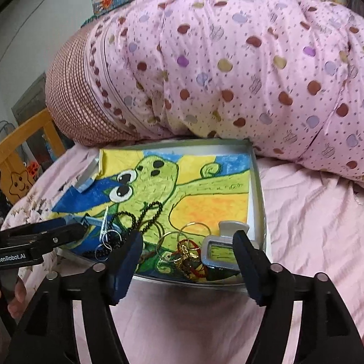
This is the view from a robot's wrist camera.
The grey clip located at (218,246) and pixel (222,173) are 0.14 metres apart.
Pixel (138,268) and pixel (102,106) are 0.32 metres apart.
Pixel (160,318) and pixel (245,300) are 0.10 metres apart.
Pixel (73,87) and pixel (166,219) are 0.36 metres apart.
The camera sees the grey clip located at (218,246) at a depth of 0.19 metres.
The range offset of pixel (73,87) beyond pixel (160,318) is 0.15 metres.
